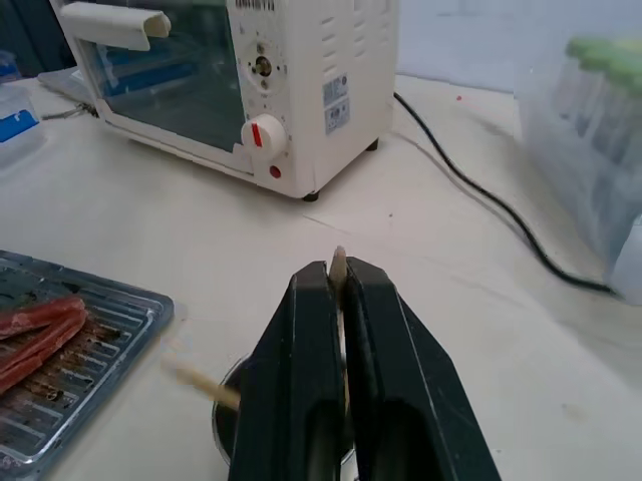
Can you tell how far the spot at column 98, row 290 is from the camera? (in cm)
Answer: 32.4 cm.
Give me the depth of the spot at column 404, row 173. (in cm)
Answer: The camera is 44.8 cm from the spot at column 404, row 173.
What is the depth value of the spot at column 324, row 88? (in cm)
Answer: 34.6 cm.
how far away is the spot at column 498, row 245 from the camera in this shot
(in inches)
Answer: I'd estimate 14.0 in.
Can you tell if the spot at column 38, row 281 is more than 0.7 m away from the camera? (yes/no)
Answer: no
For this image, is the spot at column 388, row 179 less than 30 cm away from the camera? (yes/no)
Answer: no
